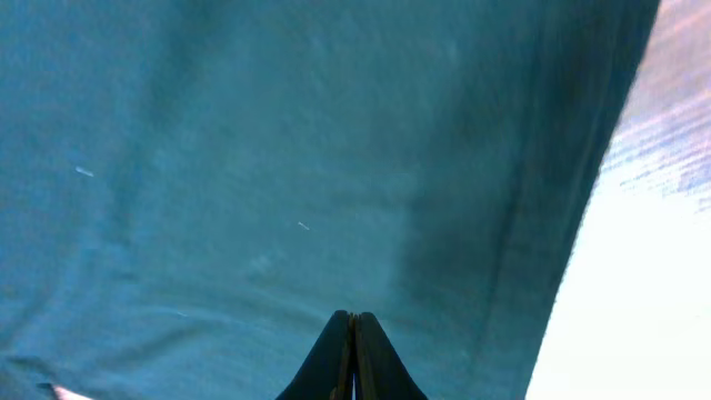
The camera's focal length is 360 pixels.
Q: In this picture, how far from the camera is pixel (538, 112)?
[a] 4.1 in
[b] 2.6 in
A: [a]
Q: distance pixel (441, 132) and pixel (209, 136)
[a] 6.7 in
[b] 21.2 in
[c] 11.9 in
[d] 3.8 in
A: [d]
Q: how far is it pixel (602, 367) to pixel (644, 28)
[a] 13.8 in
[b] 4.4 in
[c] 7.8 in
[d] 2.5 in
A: [b]
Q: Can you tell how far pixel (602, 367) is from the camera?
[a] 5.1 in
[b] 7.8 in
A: [a]
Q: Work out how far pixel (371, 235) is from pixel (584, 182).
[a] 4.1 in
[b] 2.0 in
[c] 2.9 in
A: [c]
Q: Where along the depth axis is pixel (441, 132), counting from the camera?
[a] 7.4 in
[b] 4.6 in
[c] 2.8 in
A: [b]
